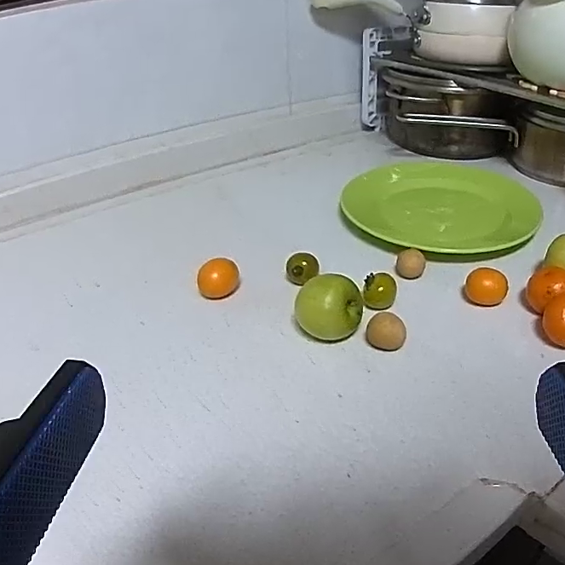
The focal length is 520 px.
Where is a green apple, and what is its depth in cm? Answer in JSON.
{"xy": [328, 308], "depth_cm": 36.6}
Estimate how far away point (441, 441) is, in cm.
29.5
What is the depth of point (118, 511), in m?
0.246
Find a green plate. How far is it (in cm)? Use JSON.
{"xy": [433, 208], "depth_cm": 58.1}
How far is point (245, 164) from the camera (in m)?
0.726
